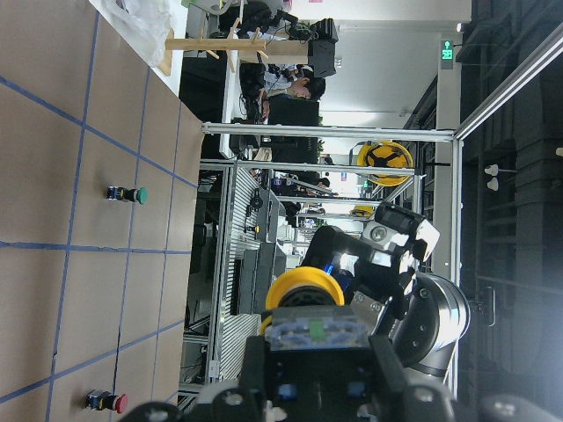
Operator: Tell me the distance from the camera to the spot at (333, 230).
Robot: I'd estimate 35 cm.
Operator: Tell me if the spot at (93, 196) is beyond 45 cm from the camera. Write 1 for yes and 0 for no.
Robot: 1
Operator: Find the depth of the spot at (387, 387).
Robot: It's 11 cm away.
